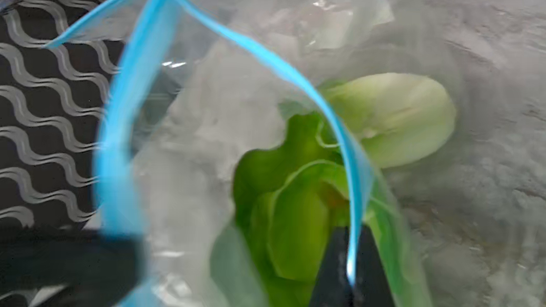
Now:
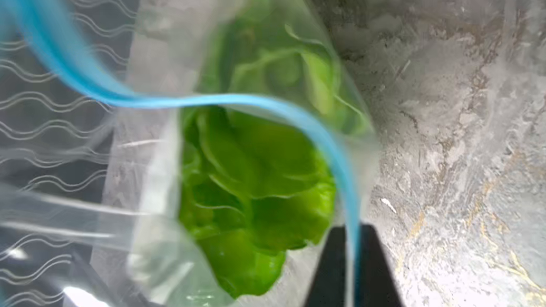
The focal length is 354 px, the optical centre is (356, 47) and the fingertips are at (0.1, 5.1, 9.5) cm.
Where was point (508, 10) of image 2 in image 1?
[510, 235]
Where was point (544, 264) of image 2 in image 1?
out of view
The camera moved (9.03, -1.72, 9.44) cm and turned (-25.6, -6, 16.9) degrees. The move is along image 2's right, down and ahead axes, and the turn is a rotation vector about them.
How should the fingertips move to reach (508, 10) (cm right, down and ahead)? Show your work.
In image 1: (510, 235)
Lens distortion: small
Without the rotation = (510, 235) rotated by (25.6, 6, -16.9) degrees = (563, 15)
Parallax in x = 563 - 508 = 55 px
Pixels from centre = 563 - 356 = 207 px
Depth = (focal length * move right - pixels from centre * move ahead) / parallax = (354 * 9.03 - 207 * 9.44) / 55 = (3196.62 - 1954.08) / 55 = 1242.54 / 55 = 22.6 cm
Right of the camera ≈ 9.8 cm
Down from the camera ≈ -2.2 cm
Offset = (right, down, depth) - fingertips = (9.8, -2.2, 22.6) - (0.1, 5.1, 9.5) = (9.7, -7.3, 13.1) cm
Between the fingers? no
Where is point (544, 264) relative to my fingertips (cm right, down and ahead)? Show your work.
In image 1: out of view, so can't triangulate
Estimated depth ≈ 19.5 cm
Right of the camera ≈ 10.4 cm
Down from the camera ≈ 11.1 cm
Offset = (right, down, depth) - fingertips = (10.4, 11.1, 19.5) - (0.1, 5.1, 9.5) = (10.3, 6.0, 10.0) cm
Between the fingers? no
